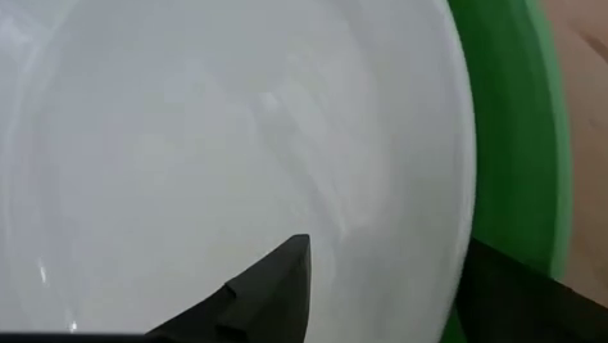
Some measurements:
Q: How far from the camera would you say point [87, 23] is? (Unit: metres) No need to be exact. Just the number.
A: 0.19
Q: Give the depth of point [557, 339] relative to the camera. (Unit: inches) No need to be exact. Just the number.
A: 2
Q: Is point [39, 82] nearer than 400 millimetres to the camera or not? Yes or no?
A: Yes.
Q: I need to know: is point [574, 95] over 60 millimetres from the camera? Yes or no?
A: Yes.
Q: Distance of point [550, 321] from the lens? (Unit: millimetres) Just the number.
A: 59
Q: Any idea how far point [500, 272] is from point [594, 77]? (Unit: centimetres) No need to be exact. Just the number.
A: 8
